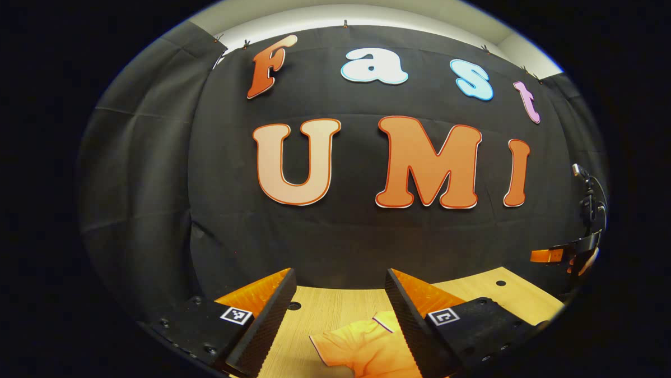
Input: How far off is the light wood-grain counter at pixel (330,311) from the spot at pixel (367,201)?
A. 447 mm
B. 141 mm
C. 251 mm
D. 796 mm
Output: A. 447 mm
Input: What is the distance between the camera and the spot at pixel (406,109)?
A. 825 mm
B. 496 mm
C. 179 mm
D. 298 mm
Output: B. 496 mm
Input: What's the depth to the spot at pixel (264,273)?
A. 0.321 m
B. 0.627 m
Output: B. 0.627 m
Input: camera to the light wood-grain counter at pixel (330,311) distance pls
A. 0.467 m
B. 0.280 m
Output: A. 0.467 m
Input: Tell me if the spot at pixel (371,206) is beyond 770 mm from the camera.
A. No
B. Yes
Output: A. No
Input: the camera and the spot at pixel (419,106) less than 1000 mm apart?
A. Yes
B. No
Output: A. Yes
